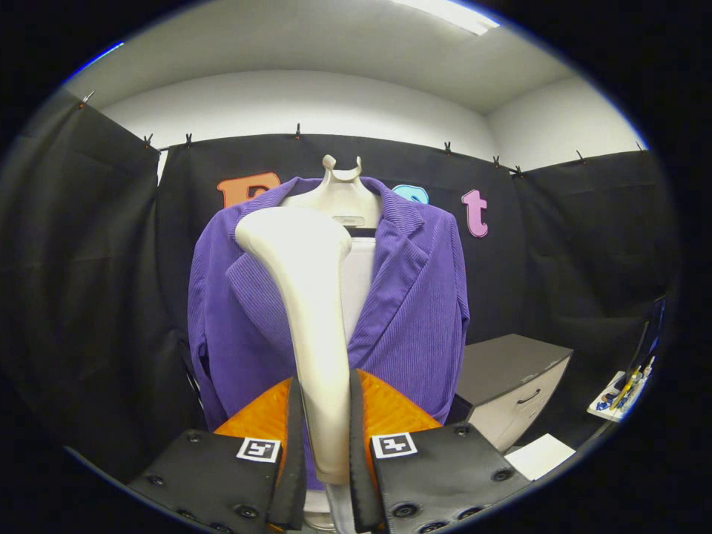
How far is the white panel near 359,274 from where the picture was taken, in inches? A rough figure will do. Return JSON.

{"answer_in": 14}

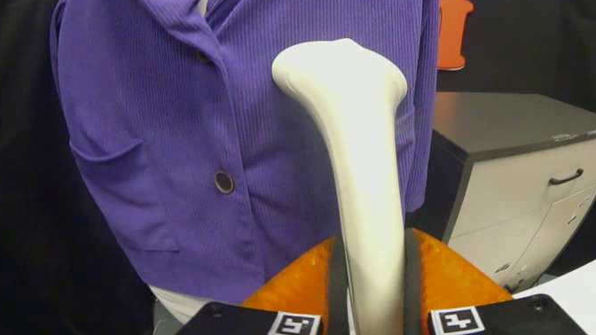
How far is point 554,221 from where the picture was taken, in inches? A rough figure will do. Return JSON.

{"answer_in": 18}

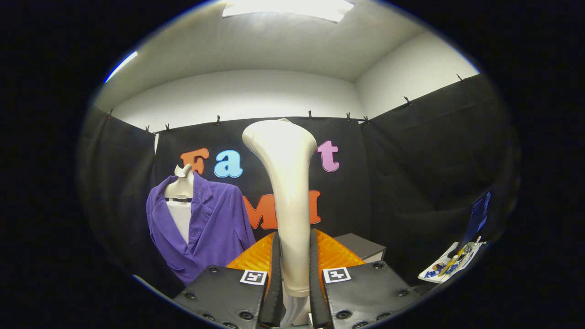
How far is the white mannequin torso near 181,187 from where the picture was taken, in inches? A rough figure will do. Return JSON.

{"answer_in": 18}

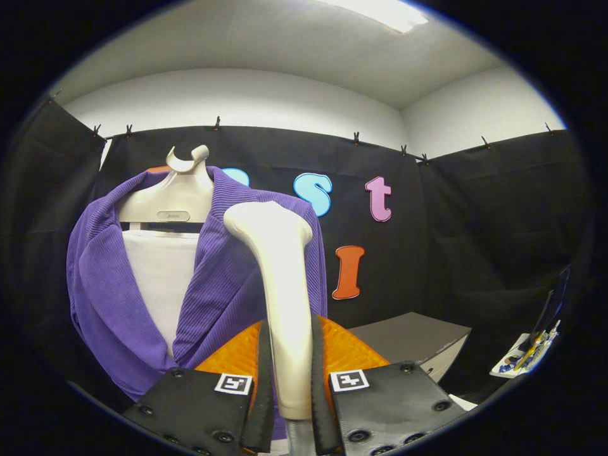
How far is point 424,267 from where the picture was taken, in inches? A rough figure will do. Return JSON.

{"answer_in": 49}

